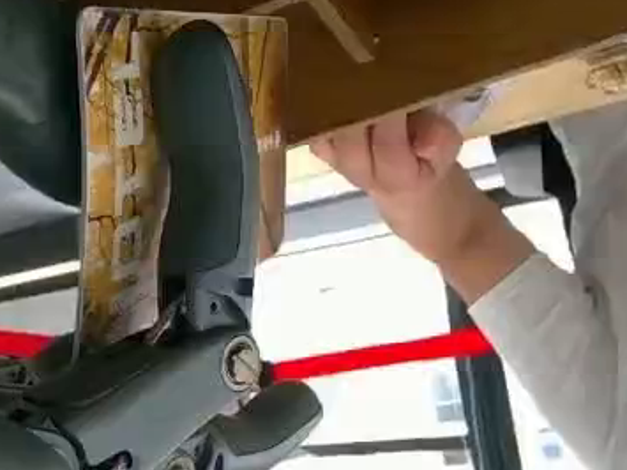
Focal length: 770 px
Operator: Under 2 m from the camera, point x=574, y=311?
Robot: yes
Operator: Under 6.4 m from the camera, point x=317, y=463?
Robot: yes
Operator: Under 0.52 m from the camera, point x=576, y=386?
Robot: no
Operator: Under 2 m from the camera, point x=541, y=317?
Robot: yes
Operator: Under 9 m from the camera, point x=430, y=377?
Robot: yes
